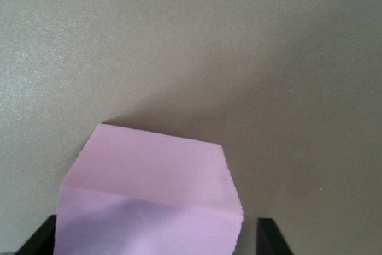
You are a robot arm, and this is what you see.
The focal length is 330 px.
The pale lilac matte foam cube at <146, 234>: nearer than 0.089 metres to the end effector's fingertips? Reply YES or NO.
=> YES.
